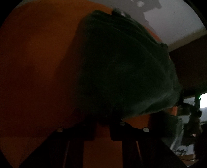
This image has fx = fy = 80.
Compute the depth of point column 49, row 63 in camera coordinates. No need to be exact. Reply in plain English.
That's 0.08 m.

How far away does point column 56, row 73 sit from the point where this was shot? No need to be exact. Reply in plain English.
Looks like 0.09 m.

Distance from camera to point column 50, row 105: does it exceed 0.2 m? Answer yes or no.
No.

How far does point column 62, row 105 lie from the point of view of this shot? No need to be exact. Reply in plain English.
Its depth is about 0.09 m.

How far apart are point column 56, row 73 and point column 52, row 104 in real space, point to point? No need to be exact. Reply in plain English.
Estimated: 0.04 m.

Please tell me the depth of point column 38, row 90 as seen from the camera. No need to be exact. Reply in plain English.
Maybe 0.08 m.

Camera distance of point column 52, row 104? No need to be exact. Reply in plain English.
Maybe 0.08 m.

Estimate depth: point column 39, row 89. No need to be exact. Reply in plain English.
Point column 39, row 89 sits about 0.08 m away.

